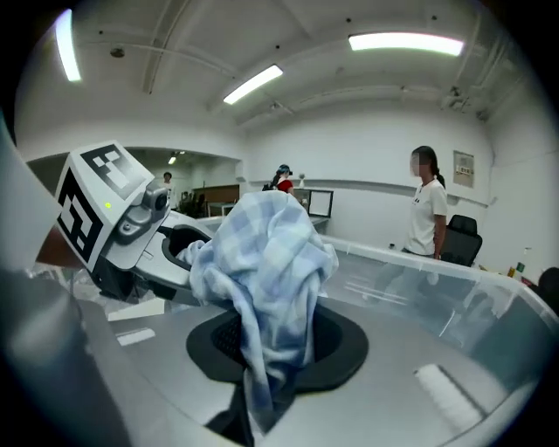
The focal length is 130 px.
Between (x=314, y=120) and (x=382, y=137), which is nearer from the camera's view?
(x=382, y=137)

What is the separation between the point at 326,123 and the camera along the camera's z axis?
2129 millimetres

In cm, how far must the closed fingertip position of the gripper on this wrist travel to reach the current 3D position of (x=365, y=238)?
272.6

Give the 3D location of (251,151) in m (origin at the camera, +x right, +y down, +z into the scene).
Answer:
(-0.764, -2.183, 3.474)

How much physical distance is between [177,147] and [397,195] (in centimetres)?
447.0

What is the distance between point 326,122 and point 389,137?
3.959 feet

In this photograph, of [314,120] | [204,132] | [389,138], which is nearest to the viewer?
[389,138]

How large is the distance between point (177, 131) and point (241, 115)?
5.615 ft

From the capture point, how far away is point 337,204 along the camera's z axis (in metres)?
2.467

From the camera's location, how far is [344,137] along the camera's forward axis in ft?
6.627

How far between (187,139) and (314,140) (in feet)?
9.314

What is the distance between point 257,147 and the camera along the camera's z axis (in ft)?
10.917

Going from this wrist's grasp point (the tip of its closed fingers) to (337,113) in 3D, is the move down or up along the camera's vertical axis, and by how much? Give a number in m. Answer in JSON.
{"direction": "up", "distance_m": 2.222}

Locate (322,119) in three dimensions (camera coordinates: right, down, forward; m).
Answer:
(0.889, -2.164, 2.141)

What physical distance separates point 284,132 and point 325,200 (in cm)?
201.7

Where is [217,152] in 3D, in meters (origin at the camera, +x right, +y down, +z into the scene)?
(-1.589, -1.933, 2.973)

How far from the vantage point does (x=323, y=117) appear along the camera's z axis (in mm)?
2118

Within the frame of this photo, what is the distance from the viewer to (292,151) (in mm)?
2742

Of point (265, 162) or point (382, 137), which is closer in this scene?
point (382, 137)

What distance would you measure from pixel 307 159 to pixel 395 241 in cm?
235.8

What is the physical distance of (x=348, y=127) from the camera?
1915mm

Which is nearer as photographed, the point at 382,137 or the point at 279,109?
the point at 382,137

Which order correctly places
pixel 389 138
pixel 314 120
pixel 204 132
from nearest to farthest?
pixel 389 138, pixel 314 120, pixel 204 132

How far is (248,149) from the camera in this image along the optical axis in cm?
353.6

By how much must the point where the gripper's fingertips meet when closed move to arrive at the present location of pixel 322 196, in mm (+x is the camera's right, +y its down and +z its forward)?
(745, -552, 1999)

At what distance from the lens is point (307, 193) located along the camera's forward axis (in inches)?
93.72

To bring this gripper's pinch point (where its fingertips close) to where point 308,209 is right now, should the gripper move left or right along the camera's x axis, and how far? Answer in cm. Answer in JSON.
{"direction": "right", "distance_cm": 54.7}
